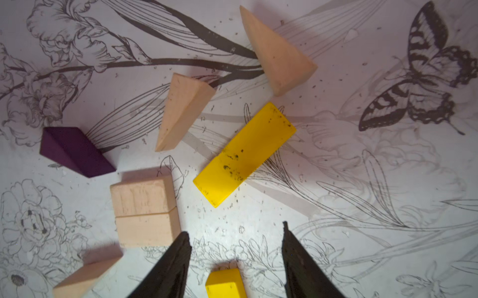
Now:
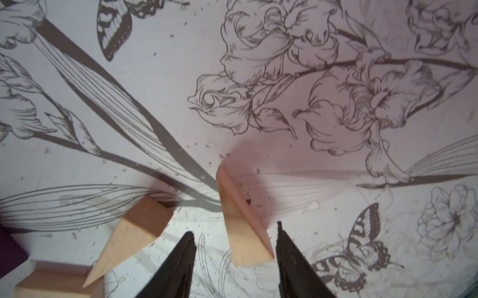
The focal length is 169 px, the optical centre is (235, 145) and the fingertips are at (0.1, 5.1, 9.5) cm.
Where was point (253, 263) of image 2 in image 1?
[295, 77]
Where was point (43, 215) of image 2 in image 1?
[121, 130]
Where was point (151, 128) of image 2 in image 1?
[184, 24]
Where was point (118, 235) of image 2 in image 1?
[173, 90]
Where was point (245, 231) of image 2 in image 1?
[278, 46]
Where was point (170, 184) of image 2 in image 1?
[207, 67]
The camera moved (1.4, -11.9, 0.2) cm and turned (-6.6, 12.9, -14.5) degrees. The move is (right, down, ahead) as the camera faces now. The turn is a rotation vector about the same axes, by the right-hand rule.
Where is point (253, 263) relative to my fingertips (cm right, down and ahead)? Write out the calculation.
Same point in image 1: (295, 77)
Lens distortion: small
Without the rotation = (295, 77) rotated by (6.6, -12.9, 14.5) degrees = (274, 71)
Parallax in y = 71 - 263 = -192 px
Pixels from centre = 71 - 145 = -74 px
Depth = (focal length · move down - pixels from centre · move ahead) / parallax = (169 · (-11.9) - (-74) · 0.2) / (-192) = (-2011.1 - (-14.8)) / (-192) = -1996.3 / (-192) = 10.4 cm
Right of the camera ≈ 1.1 cm
Down from the camera ≈ 6.8 cm
From the fingertips = (right, down, depth) - fingertips = (1.1, 6.8, 10.4) - (0.1, 5.1, 9.5) = (1.0, 1.7, 0.9) cm
Between the fingers? no
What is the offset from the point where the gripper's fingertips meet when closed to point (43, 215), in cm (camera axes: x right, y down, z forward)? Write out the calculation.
Same point in image 1: (121, 130)
Lens distortion: small
Without the rotation = (121, 130) rotated by (6.6, -12.9, 14.5) degrees = (62, 64)
Parallax in y = 64 - 215 = -151 px
Pixels from centre = 64 - 145 = -81 px
Depth = (focal length · move down - pixels from centre · move ahead) / parallax = (169 · (-11.9) - (-81) · 0.2) / (-151) = (-2011.1 - (-16.2)) / (-151) = -1994.9 / (-151) = 13.2 cm
Right of the camera ≈ -15.0 cm
Down from the camera ≈ 5.1 cm
From the fingertips = (right, down, depth) - fingertips = (-15.0, 5.1, 13.2) - (0.1, 5.1, 9.5) = (-15.1, 0.0, 3.7) cm
Between the fingers? no
